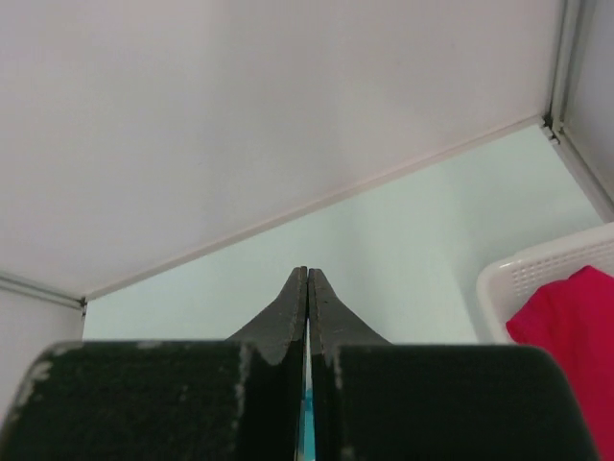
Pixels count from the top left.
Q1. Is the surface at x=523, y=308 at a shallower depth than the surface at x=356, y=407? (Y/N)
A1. N

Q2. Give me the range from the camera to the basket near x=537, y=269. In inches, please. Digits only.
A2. 19.2

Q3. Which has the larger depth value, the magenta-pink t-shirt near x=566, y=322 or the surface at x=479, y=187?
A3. surface at x=479, y=187

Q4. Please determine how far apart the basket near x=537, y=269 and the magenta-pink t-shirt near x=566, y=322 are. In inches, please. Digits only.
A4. 2.9

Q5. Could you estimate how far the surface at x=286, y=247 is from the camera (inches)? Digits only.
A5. 30.9

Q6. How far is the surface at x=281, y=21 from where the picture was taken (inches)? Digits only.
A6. 18.2

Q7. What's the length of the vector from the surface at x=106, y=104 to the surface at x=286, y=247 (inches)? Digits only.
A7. 16.2

